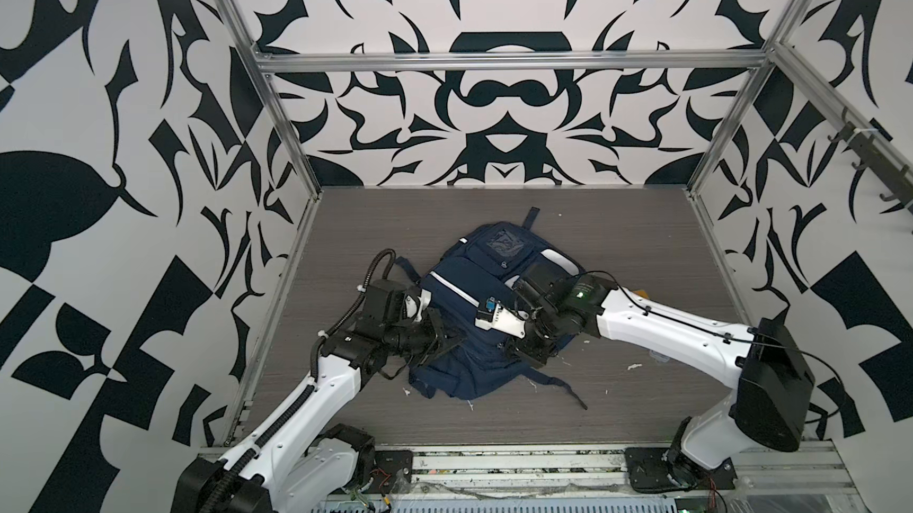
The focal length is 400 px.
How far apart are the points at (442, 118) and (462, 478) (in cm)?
85.6
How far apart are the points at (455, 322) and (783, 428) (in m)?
0.529
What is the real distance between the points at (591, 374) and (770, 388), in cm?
48.4
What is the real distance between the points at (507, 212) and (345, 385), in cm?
72.0
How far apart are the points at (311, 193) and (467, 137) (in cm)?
53.4
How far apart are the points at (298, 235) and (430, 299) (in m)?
0.615
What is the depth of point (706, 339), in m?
0.479
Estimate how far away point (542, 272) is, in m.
0.645
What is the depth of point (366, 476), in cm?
67.8
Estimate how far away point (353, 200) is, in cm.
125.6
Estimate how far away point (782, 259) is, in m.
0.920
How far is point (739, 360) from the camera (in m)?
0.448
